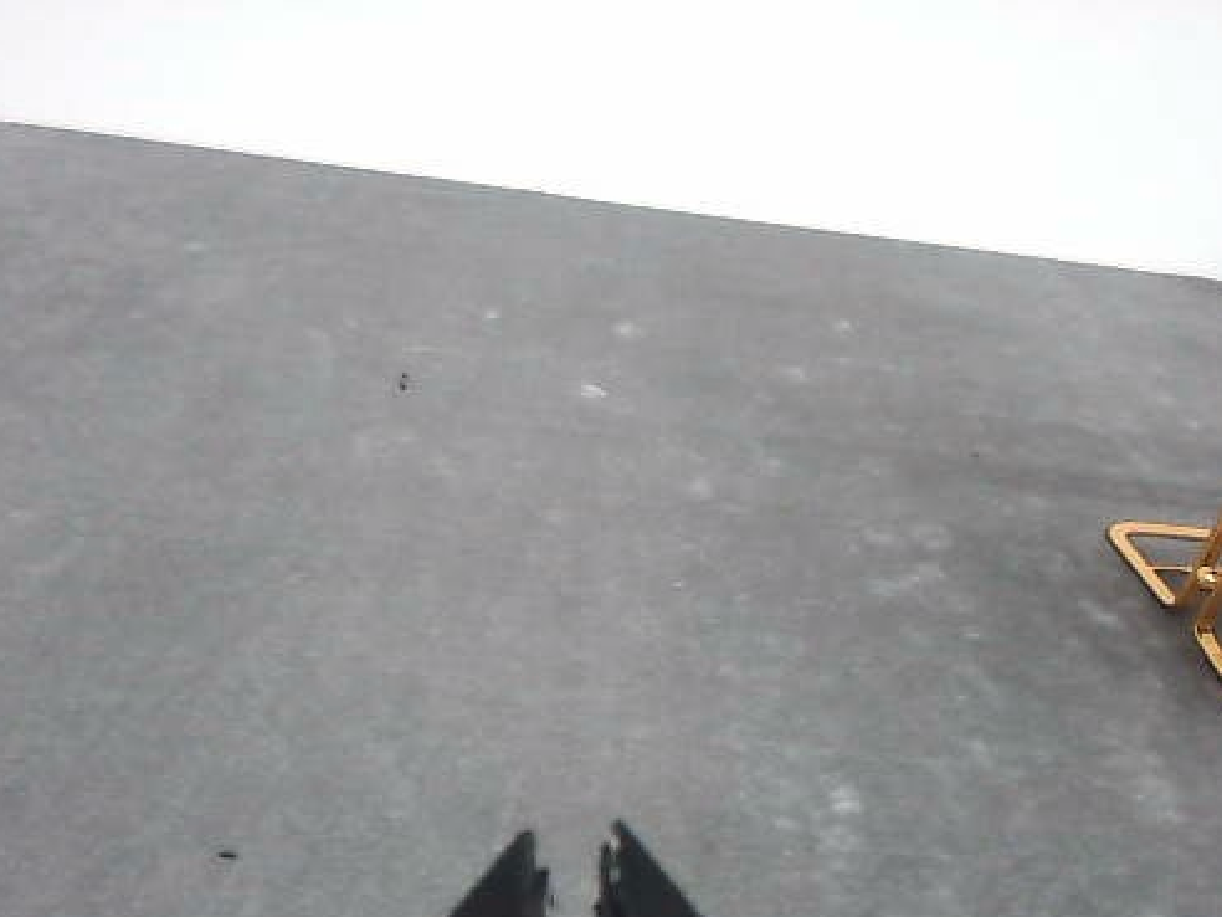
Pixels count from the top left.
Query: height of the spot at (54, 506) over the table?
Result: 0.0 cm.
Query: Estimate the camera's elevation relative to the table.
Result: 20.3 cm.
